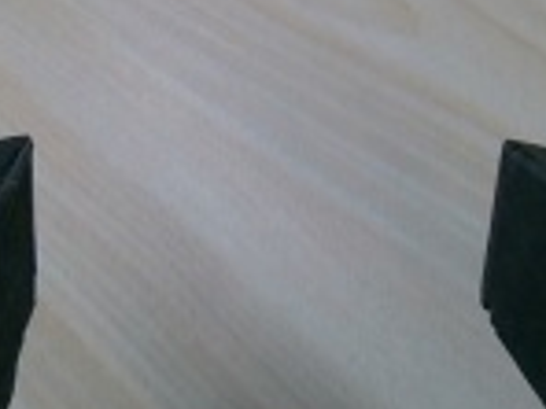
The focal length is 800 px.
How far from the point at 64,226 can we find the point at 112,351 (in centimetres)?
2.9

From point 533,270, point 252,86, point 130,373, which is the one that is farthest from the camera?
point 252,86

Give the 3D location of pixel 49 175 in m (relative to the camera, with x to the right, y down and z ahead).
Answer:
(-0.048, -0.006, 0.168)

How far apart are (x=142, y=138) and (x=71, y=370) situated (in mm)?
52

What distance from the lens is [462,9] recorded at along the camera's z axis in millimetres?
190

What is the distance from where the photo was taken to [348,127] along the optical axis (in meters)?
0.174

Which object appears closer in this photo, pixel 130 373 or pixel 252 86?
pixel 130 373

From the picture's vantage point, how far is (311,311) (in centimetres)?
15.4

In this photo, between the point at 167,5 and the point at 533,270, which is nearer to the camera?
the point at 533,270

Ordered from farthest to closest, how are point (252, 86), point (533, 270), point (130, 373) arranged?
point (252, 86) → point (130, 373) → point (533, 270)

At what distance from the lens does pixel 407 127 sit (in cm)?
17.4

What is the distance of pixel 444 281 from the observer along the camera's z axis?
157 millimetres

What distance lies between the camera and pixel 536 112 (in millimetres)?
175

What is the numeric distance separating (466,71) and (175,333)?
0.086 m

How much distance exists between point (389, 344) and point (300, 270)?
2.1cm

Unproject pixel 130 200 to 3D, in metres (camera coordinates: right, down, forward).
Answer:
(-0.030, -0.001, 0.165)

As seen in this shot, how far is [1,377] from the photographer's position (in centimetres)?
8.5

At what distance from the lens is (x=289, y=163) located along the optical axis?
16.9cm

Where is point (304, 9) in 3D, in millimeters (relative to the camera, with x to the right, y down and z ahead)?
(7, -47, 190)

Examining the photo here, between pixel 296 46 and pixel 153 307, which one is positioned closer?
pixel 153 307

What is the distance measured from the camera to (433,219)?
0.163m

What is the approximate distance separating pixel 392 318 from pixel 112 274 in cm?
5.4
